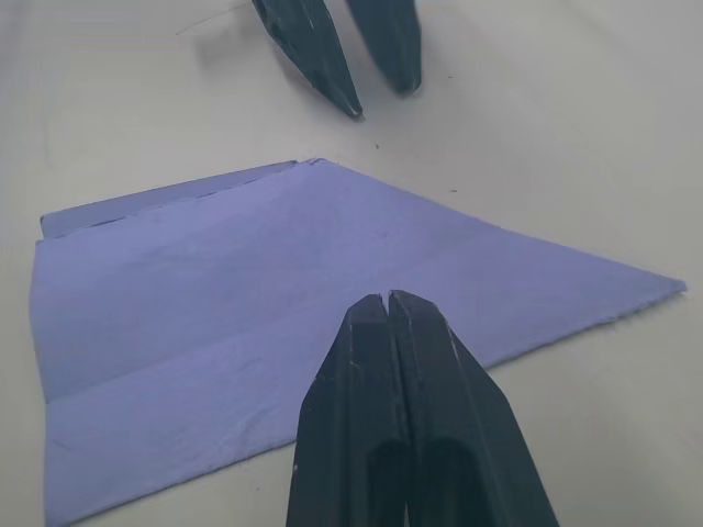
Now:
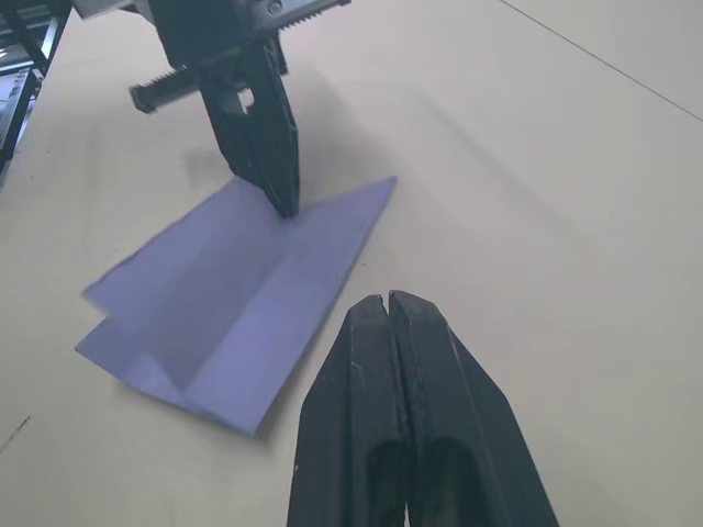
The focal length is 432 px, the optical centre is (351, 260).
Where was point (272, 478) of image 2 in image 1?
hidden
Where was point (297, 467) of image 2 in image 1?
on the gripper
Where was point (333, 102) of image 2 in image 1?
out of view
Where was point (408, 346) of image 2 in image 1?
on the gripper
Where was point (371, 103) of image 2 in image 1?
out of view
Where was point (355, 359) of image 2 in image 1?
on the gripper
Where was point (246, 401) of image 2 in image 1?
[262, 365]
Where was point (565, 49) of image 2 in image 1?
out of view
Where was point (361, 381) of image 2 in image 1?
on the gripper
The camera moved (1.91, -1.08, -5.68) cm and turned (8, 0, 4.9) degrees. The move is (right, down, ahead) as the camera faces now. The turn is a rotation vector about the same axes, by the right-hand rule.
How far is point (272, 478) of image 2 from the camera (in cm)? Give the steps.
In image 1: hidden, so can't triangulate
Depth by eye ≈ 13.7 cm
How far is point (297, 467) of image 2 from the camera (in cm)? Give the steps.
In image 1: it moves with the camera, so can't triangulate
Depth by eye ≈ 5.8 cm
